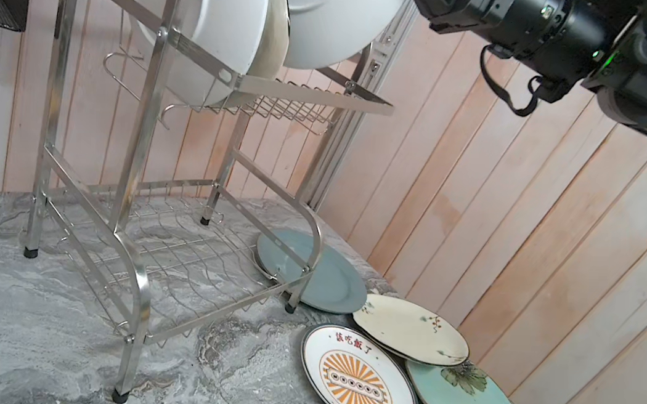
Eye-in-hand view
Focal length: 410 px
Camera-to-surface at (607, 295) range, in cm? 76.2 centimeters.
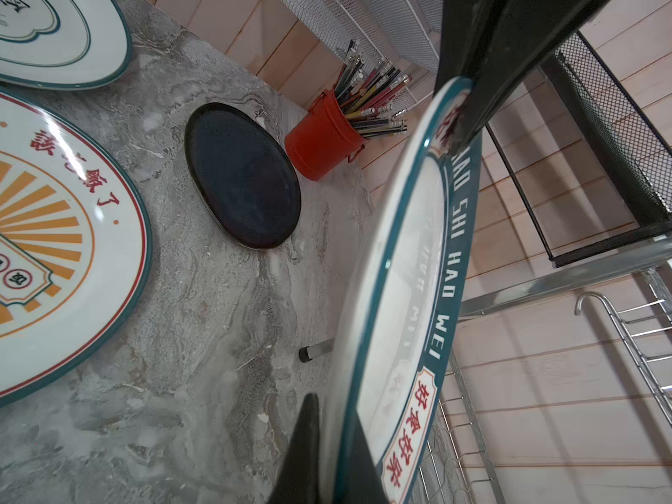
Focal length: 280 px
Camera-to-surface at (116, 357) range, in cm? 20.2 centimeters.
